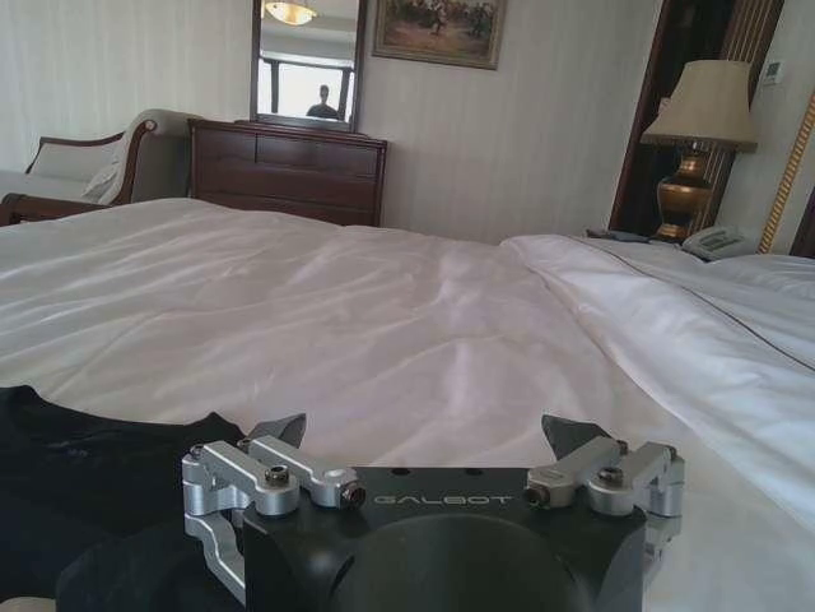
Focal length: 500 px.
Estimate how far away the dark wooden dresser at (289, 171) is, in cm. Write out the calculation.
Actual size ≈ 112.2 cm
Endpoints: (192, 161), (382, 182)
Apparent size = √((382 - 192)² + (182 - 161)²) = 191 px
Distance = focal length · actual size / apparent size = 500 · 112.2 / 191 = 293.7 cm
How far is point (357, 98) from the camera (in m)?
3.197
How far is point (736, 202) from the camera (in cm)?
211.2
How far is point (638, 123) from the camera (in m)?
3.123
